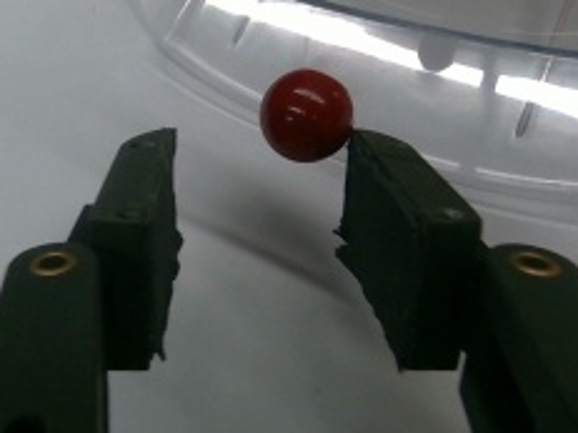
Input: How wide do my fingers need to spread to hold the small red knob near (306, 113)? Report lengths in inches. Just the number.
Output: 0.7
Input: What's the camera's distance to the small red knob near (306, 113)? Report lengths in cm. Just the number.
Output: 9.9
